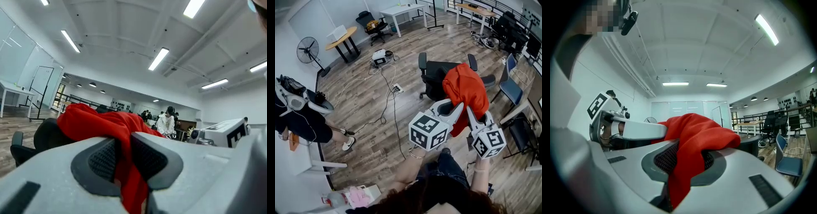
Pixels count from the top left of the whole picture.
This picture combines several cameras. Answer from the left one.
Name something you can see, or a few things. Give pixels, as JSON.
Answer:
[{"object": "red cloth", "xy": [130, 174]}]

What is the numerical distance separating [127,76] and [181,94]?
318.7 cm

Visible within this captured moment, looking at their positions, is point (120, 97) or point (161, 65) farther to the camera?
point (120, 97)

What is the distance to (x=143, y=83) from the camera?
4.200 m

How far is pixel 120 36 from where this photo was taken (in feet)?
8.374

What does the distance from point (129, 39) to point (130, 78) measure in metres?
1.886

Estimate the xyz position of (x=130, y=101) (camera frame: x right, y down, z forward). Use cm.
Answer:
(-19.0, -28.5, 483.1)

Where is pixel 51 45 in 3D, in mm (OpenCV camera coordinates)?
(-3476, -2486, 2055)

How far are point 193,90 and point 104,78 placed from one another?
5.110 m

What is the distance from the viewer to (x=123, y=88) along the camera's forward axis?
412.3 centimetres

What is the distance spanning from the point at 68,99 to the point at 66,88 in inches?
34.70

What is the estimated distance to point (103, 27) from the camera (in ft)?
7.148

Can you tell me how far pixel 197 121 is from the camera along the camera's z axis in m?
4.725

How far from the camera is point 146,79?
4.204m

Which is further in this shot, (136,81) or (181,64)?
(136,81)

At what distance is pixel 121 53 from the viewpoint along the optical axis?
11.387ft

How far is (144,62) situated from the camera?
386.3 cm

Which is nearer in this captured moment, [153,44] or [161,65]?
[153,44]
